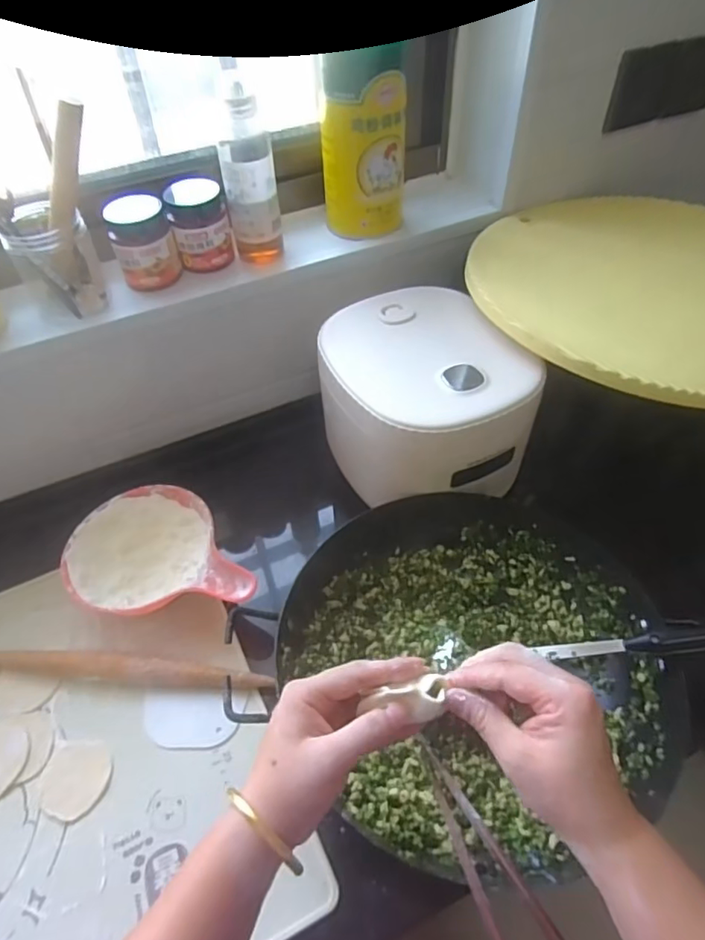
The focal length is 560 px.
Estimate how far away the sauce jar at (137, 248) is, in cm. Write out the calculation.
Edge pixels: (126, 194), (159, 290)
Physical span ≈ 12.0 cm
Apparent span = √((159 - 126)² + (290 - 194)²) = 102 px
Depth = focal length · physical span / apparent span = 560 · 12.0 / 102 = 65.9 cm
